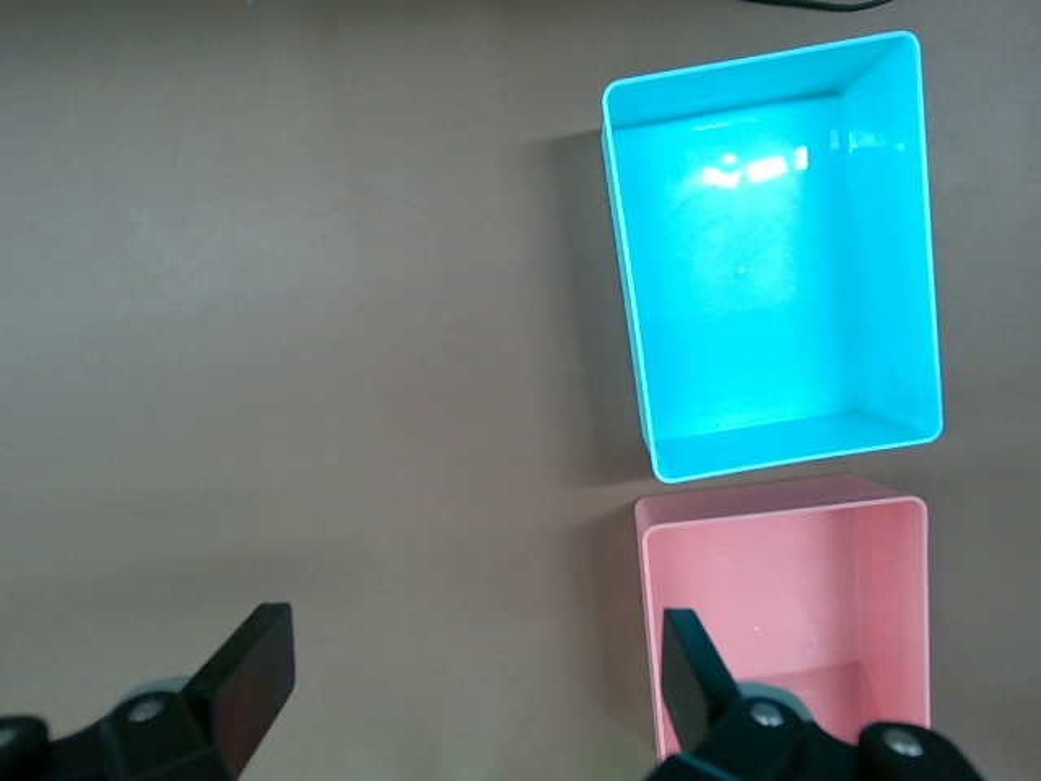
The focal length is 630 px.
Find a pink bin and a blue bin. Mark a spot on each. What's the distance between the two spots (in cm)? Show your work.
Pink bin: pixel (781, 619), depth ~ 64.0 cm
Blue bin: pixel (773, 253), depth ~ 58.5 cm
Difference in the image plane ~ 36.3 cm
Depth difference = 64.0 - 58.5 = 5.5 cm
Total distance = sqrt(difference in the image plane**2 + depth difference**2) = sqrt(36.3**2 + 5.5**2) = 36.7 cm
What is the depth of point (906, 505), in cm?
53.8
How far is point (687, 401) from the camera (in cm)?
60.7
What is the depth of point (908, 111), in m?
0.485
